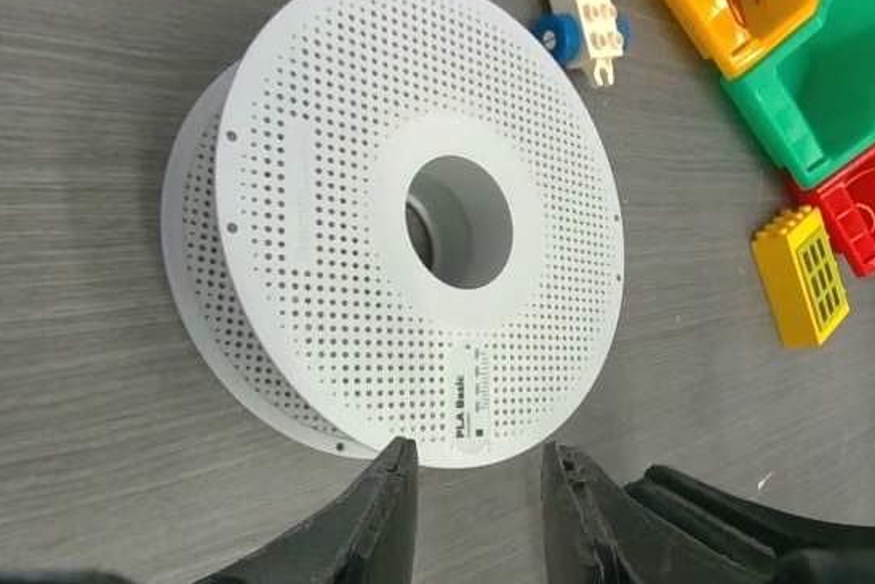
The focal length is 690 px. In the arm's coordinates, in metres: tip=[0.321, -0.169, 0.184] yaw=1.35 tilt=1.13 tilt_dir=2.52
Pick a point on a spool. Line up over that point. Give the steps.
Spool: at (344, 135)
Spot straight below the gripper: (223, 447)
Error right in the image ≈ 0.014 m
Error up in the image ≈ 0.111 m
Image right, in the arm's axes = (cos(yaw), sin(yaw)) = (cos(1.35), sin(1.35)) = (0.219, 0.976)
Image up, in the arm's axes = (-sin(yaw), cos(yaw)) = (-0.976, 0.219)
Move = error right × image right + error up × image up = 0.014 × (0.219, 0.976) + 0.111 × (-0.976, 0.219) = (-0.105, 0.038) m
New position = tip + move = (0.321, -0.169) + (-0.105, 0.038) = (0.216, -0.131) m
Distance to move = √((-0.105)² + 0.038²) = 0.112 m
Already lined up (within 0.02 m)? 0.112 ≥ 0.02, so no
